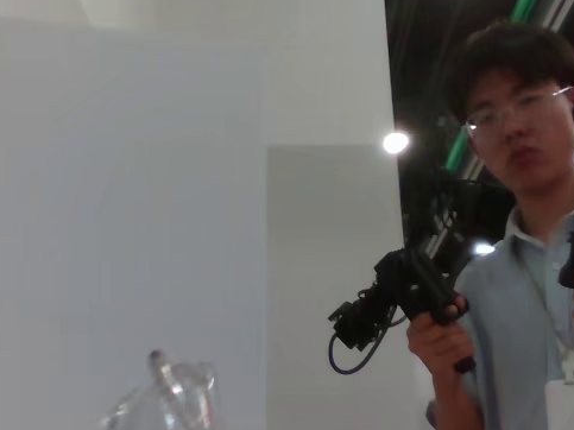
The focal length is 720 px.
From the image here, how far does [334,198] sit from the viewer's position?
1969 millimetres

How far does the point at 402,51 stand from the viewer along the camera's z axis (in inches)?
180.09

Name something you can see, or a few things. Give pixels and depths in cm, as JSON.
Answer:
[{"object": "person", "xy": [527, 277], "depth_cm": 100.1}]

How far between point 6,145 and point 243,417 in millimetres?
440

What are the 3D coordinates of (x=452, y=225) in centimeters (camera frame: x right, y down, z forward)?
(29.9, 1.8, 132.2)

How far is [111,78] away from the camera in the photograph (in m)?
0.953

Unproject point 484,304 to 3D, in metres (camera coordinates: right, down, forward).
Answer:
(0.278, 0.127, 1.035)

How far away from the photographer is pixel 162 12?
2159mm

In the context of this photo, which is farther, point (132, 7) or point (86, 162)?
point (132, 7)

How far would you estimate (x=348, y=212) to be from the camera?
77.07 inches

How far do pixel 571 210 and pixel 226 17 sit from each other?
1.427 meters

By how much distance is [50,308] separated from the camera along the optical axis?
830mm

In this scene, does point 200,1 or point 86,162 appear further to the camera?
point 200,1

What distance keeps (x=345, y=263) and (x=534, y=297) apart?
940 mm

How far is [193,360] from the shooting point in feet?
2.736

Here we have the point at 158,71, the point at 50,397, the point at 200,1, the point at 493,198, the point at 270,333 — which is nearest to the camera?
the point at 50,397

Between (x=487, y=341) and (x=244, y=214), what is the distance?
38.9 cm

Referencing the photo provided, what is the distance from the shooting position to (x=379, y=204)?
6.471 ft
